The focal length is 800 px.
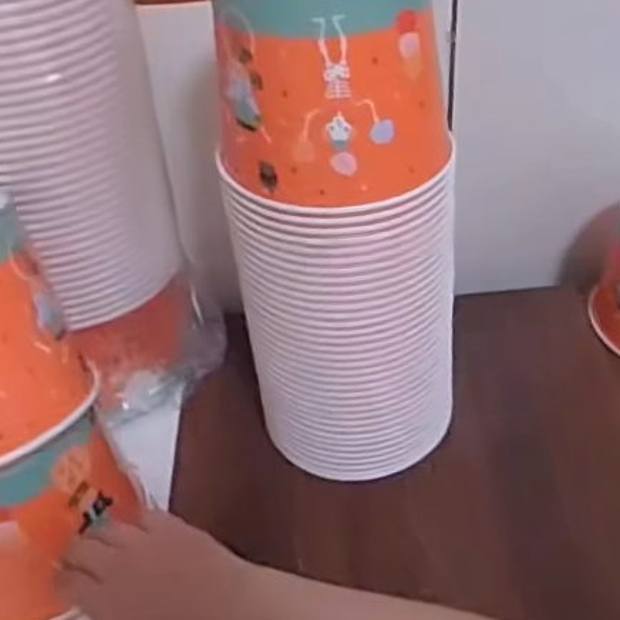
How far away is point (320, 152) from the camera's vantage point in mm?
486

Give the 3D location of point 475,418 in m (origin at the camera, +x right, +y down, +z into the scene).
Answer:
(0.151, 0.098, 0.708)

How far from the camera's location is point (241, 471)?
2.316 ft

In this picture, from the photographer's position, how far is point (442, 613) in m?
0.44

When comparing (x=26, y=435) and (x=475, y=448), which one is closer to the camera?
(x=26, y=435)

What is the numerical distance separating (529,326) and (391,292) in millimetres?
267

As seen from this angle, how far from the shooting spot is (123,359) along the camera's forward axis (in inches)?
28.16

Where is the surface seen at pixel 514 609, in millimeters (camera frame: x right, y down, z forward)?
(155, 225, 593)

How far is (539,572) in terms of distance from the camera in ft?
2.00

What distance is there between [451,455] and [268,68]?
1.226ft

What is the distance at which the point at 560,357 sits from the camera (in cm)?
76.0

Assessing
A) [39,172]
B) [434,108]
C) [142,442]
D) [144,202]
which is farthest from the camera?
[142,442]

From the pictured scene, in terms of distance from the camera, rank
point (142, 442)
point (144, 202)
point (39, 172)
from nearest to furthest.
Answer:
point (39, 172)
point (144, 202)
point (142, 442)

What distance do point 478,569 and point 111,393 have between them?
341mm

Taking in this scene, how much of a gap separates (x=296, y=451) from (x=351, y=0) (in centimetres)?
38.3

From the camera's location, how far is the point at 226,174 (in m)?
0.55

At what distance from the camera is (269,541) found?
2.165ft

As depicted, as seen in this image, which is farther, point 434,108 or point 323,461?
point 323,461

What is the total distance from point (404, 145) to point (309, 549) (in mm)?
338

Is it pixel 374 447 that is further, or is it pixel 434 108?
pixel 374 447

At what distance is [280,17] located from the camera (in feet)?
1.47

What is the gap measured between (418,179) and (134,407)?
35.9cm

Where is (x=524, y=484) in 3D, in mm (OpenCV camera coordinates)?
(181, 147, 659)
